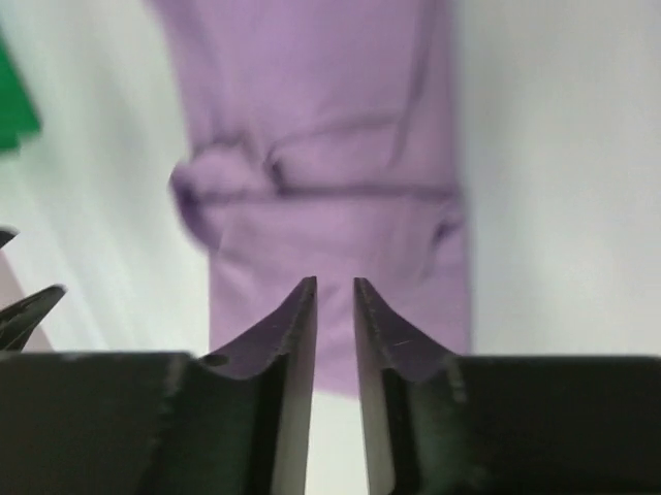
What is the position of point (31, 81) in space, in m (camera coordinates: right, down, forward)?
(-0.323, -0.180, 0.425)

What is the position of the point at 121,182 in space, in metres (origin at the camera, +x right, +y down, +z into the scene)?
(-0.213, -0.069, 0.400)

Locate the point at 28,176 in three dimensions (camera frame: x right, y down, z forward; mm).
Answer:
(-386, -93, 502)

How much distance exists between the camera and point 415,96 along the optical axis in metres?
0.220

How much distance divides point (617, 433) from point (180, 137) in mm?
355

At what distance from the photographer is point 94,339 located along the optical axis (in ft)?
1.793

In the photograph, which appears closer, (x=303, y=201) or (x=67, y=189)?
(x=303, y=201)

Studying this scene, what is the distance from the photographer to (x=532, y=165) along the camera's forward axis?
0.667 feet

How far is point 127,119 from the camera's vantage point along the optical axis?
363mm

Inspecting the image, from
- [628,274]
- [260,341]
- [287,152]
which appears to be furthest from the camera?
[287,152]

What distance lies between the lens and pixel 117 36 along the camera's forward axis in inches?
13.12

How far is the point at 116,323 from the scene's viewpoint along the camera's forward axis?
1.638 ft

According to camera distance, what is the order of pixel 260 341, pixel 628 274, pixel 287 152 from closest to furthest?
1. pixel 260 341
2. pixel 628 274
3. pixel 287 152

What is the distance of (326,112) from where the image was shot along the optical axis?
249 millimetres

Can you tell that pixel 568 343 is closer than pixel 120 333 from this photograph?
Yes

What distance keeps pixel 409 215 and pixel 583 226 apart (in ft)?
0.299

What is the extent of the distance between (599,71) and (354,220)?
149 millimetres

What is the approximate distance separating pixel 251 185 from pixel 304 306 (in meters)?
0.204

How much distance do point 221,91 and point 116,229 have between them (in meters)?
0.229

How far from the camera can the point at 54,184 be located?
473 mm

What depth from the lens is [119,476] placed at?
3.4cm

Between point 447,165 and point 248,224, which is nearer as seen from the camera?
point 447,165

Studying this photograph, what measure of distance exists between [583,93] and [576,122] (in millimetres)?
13
